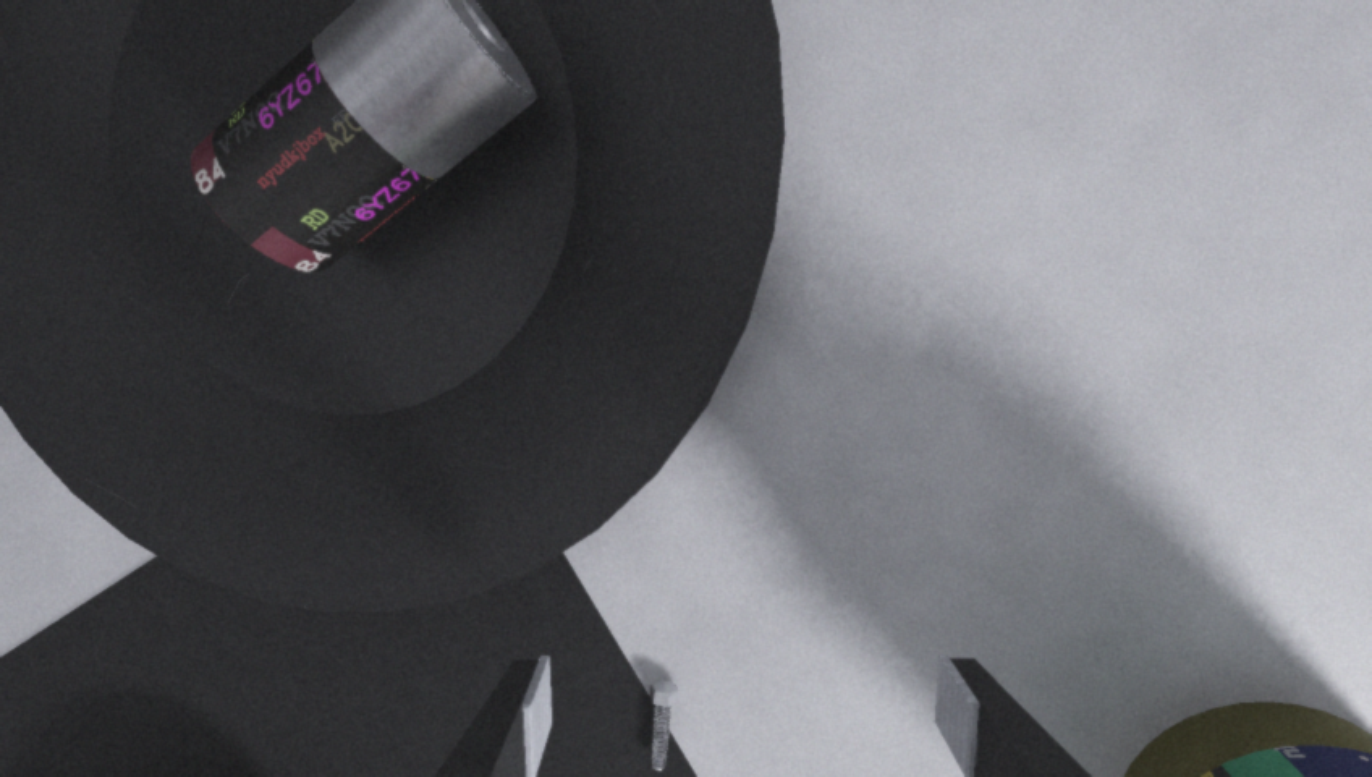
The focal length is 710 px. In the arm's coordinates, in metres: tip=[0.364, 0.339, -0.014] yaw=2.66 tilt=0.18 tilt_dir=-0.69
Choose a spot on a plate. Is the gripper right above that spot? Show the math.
Plate: pixel (419, 339)
Where the gripper would land: (756, 614)
Gap right in the image: about -0.080 m
Gap up in the image: about 0.064 m
Image right, in the arm's axes = (cos(yaw), sin(yaw)) = (cos(2.66), sin(2.66)) = (-0.886, 0.463)
Image up, in the arm's axes = (-sin(yaw), cos(yaw)) = (-0.463, -0.886)
Move = gap right * image right + gap up * image up = -0.080 * (-0.886, 0.463) + 0.064 * (-0.463, -0.886) = (0.041, -0.094) m
Target = tip + move = (0.364, 0.339) + (0.041, -0.094) = (0.405, 0.245) m
Distance to move = sqrt(0.041^2 + (-0.094)^2) = 0.103 m
Lined up (within 0.02 m)? 0.103 >= 0.02, so no
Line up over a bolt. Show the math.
Bolt: pixel (662, 713)
Where the gripper would land: (756, 614)
Gap right in the image: about -0.022 m
Gap up in the image: about -0.024 m
Image right, in the arm's axes = (cos(yaw), sin(yaw)) = (cos(2.66), sin(2.66)) = (-0.886, 0.463)
Image up, in the arm's axes = (-sin(yaw), cos(yaw)) = (-0.463, -0.886)
Move = gap right * image right + gap up * image up = -0.022 * (-0.886, 0.463) + (-0.024) * (-0.463, -0.886) = (0.031, 0.011) m
Target = tip + move = (0.364, 0.339) + (0.031, 0.011) = (0.395, 0.350) m
Distance to move = sqrt(0.031^2 + 0.011^2) = 0.033 m
Lined up already (within 0.02 m)? 0.033 >= 0.02, so no
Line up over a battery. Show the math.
Battery: pixel (359, 127)
Where the gripper would land: (756, 614)
Gap right in the image: about -0.072 m
Gap up in the image: about 0.105 m
Image right, in the arm's axes = (cos(yaw), sin(yaw)) = (cos(2.66), sin(2.66)) = (-0.886, 0.463)
Image up, in the arm's axes = (-sin(yaw), cos(yaw)) = (-0.463, -0.886)
Move = gap right * image right + gap up * image up = -0.072 * (-0.886, 0.463) + 0.105 * (-0.463, -0.886) = (0.015, -0.126) m
Target = tip + move = (0.364, 0.339) + (0.015, -0.126) = (0.379, 0.213) m
Distance to move = sqrt(0.015^2 + (-0.126)^2) = 0.127 m
Lined up already (within 0.02 m)? 0.127 >= 0.02, so no
